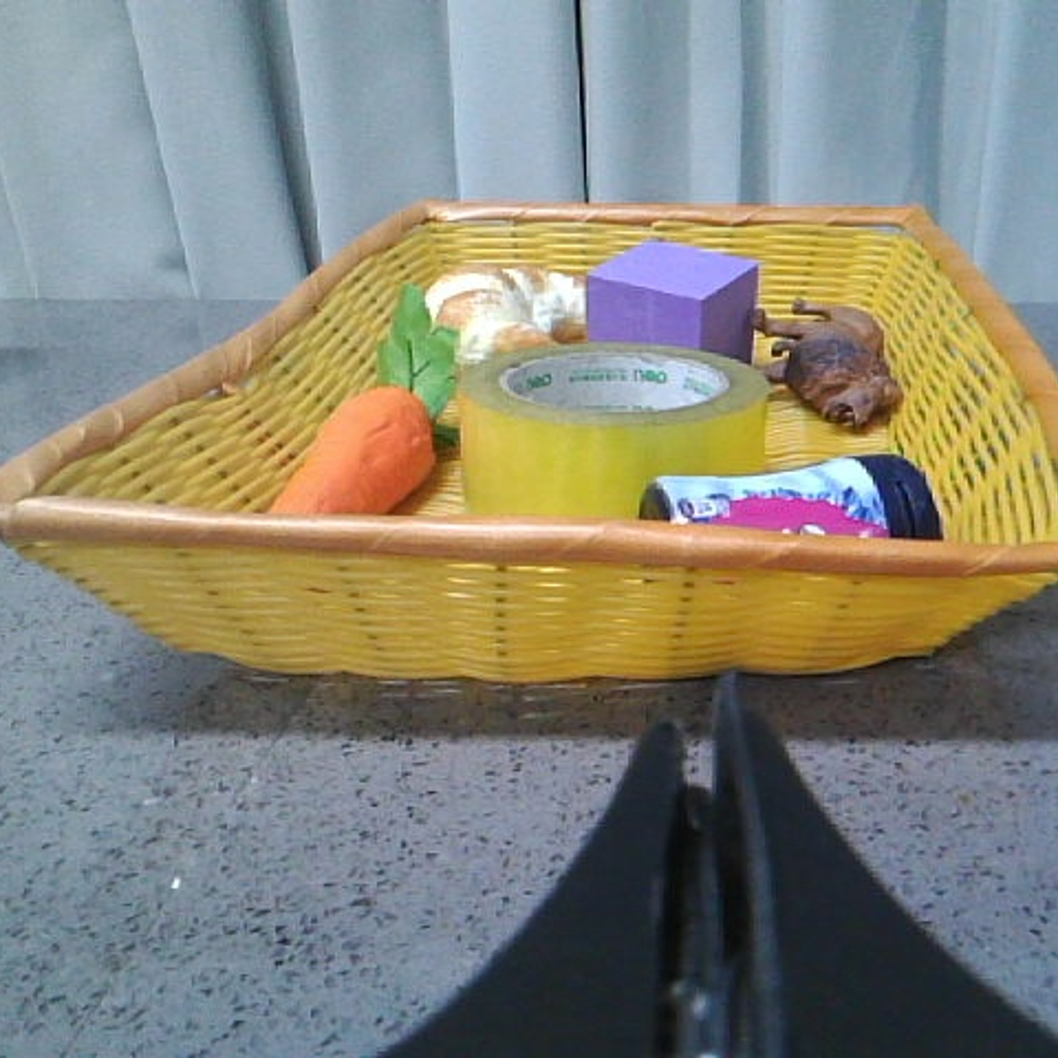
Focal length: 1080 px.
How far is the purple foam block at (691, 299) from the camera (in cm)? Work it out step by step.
Actual size ≈ 7.9 cm
Edge pixels: (586, 284), (754, 309)
Size in pixels = sqrt((754 - 586)^2 + (309 - 284)^2) = 170 px
Depth = focal length * actual size / size in pixels = 1080 * 7.9 / 170 = 50.2 cm
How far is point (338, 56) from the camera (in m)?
0.705
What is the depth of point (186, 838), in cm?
25.1
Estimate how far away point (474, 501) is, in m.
0.376
